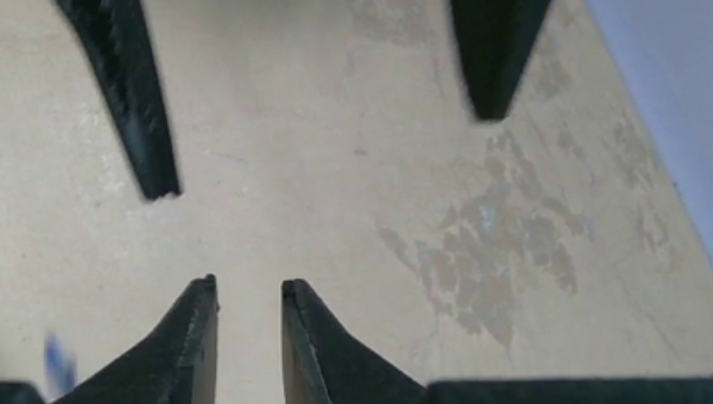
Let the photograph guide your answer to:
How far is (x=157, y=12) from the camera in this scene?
0.439 meters

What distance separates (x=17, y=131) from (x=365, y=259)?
0.219 meters

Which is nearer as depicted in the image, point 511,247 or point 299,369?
point 299,369

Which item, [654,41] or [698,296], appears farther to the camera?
[654,41]

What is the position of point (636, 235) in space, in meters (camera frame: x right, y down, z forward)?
(0.223, 0.026, 0.632)

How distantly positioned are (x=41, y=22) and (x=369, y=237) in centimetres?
23.6

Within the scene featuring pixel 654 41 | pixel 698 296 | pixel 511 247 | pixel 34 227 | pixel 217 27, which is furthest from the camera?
pixel 654 41

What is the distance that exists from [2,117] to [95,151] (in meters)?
0.051

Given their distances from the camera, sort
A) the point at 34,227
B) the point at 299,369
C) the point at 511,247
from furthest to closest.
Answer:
the point at 511,247 → the point at 34,227 → the point at 299,369

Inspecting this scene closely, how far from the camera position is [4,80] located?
0.368 metres

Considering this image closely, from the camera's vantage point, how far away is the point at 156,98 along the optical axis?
0.391 ft

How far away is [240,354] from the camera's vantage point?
39.4 centimetres

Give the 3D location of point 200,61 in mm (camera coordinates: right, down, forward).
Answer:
(-98, -87, 445)

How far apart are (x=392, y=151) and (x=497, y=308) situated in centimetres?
12.6

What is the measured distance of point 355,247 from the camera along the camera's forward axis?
0.462 meters

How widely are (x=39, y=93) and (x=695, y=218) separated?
58.2 centimetres

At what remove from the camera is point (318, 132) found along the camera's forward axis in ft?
1.568

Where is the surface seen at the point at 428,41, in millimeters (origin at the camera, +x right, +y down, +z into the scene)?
(54, -125, 573)

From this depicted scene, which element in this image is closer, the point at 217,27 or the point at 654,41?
the point at 217,27

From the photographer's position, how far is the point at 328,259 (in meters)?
0.448

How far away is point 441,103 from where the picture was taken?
556 mm

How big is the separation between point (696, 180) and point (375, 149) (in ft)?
1.185

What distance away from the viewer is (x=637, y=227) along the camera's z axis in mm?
638
